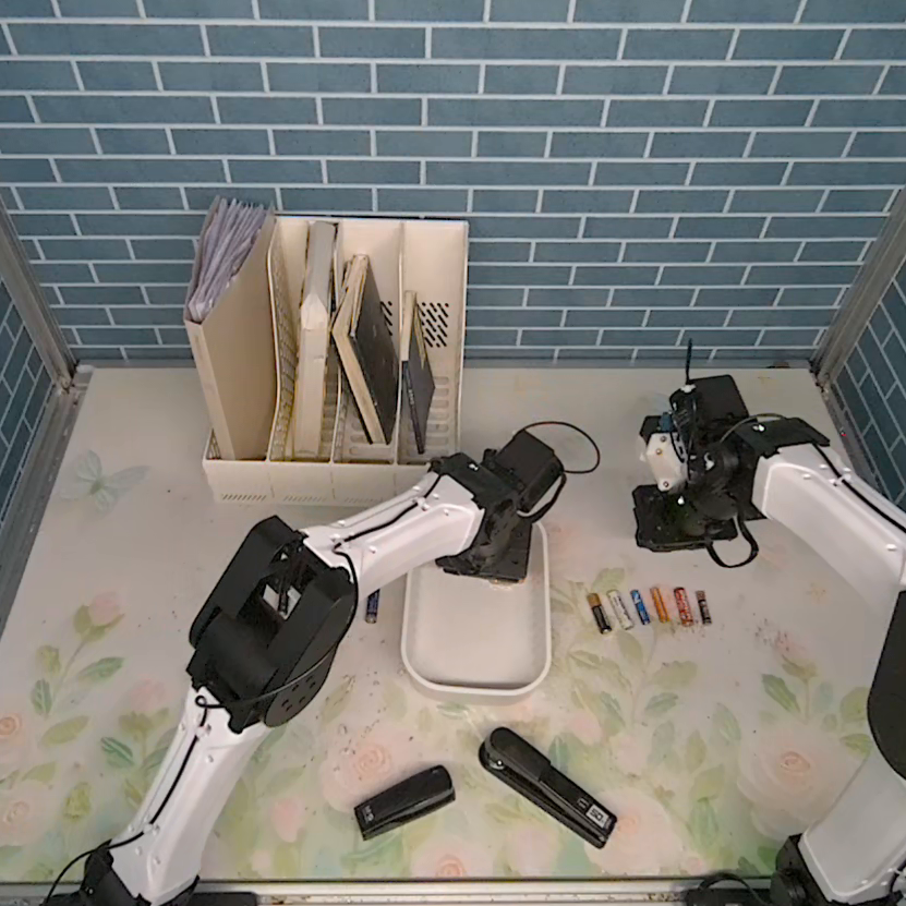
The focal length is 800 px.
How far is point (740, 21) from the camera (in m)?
0.879
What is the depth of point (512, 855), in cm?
80.3
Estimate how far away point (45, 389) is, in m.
1.251
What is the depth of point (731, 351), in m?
1.264
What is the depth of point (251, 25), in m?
0.879
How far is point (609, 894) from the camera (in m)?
0.788
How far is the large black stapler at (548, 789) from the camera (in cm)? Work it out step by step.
Endpoints: (483, 739), (614, 839)
Physical size ≈ 15.9 cm
Size in the image = √((614 − 483)² + (839 − 739)²) = 165 px
Depth = focal length × physical size / size in the image = 800 × 15.9 / 165 = 77.1 cm
